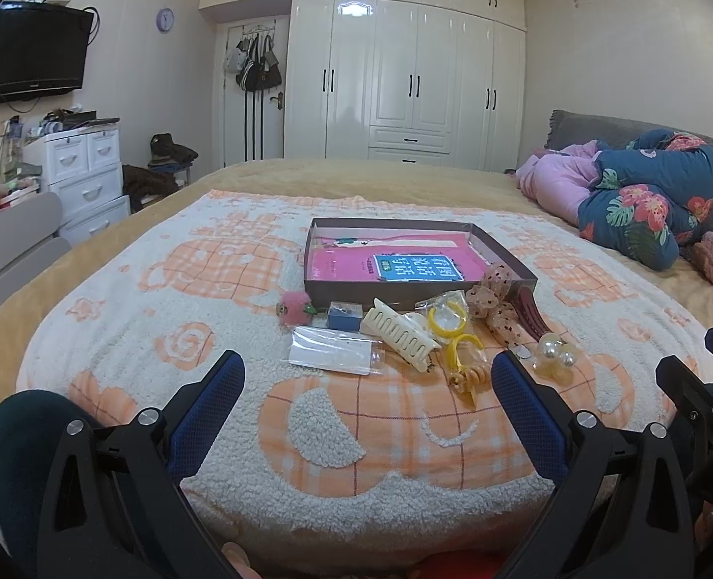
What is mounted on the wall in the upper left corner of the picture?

It is a black flat-screen television.

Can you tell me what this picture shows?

Two black gripper arms with blue pads reach over a bed in a bedroom, where an open box and some small items such as a hair claw clip lie on a patterned blanket.

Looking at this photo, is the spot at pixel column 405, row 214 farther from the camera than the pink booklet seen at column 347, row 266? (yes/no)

Yes.

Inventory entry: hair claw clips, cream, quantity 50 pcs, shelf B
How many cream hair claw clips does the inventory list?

50 pcs

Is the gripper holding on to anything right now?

No, nothing is held between its jaws.

